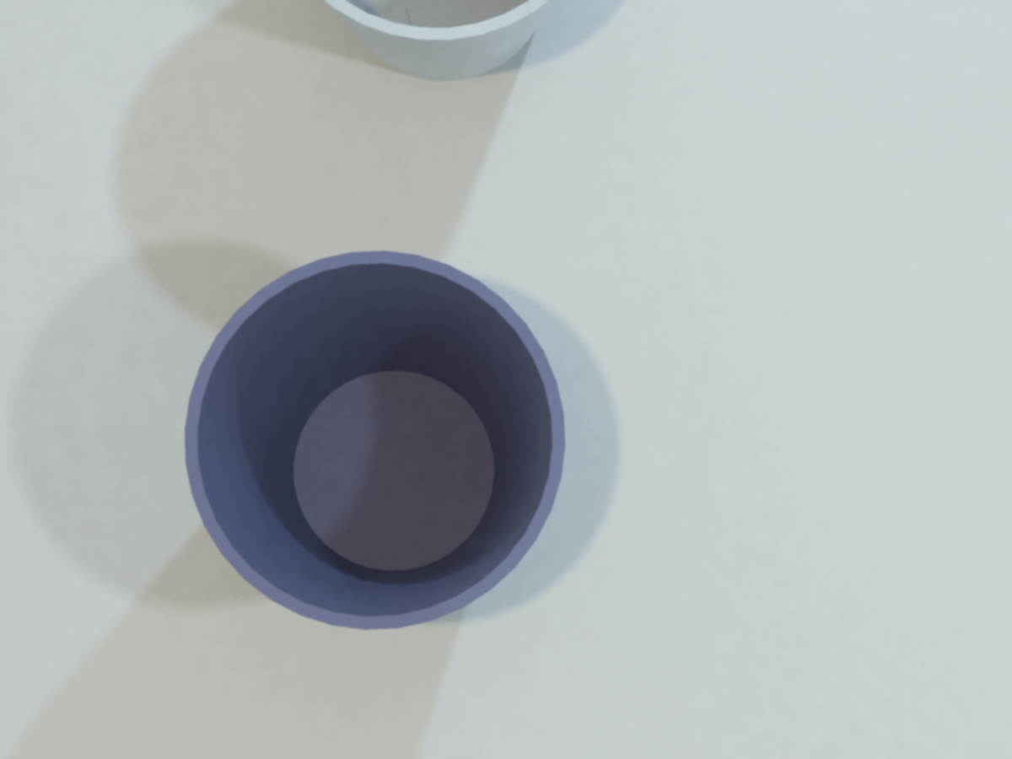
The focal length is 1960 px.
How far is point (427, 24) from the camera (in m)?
0.559
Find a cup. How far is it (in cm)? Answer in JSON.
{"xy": [374, 439], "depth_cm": 54.4}
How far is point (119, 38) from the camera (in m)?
0.562
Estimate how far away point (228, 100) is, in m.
0.560
